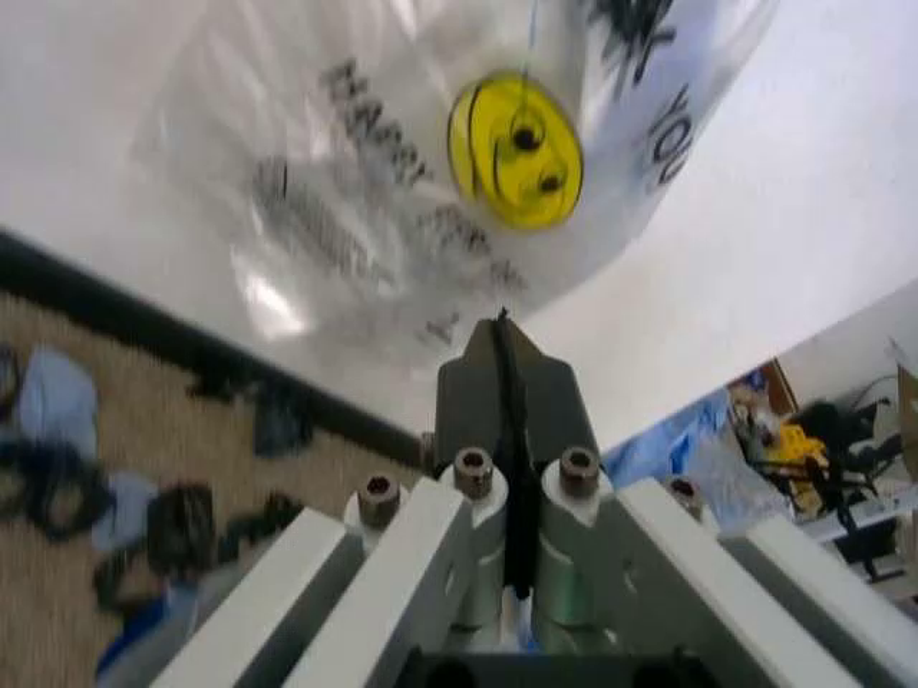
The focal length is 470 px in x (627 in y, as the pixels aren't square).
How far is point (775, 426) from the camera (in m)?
3.944
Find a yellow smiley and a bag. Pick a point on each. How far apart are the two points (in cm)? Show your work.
Yellow smiley: pixel (514, 146), depth ≈ 27.7 cm
Bag: pixel (409, 168), depth ≈ 27.7 cm
Gap in the image plane ≈ 6.3 cm
Depth gap = 27.7 - 27.7 = 0.0 cm
Total distance = sqrt(gap in the image plane^2 + depth gap^2) = sqrt(6.3^2 + 0.0^2) = 6.3 cm
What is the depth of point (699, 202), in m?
0.421
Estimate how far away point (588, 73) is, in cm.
26.0
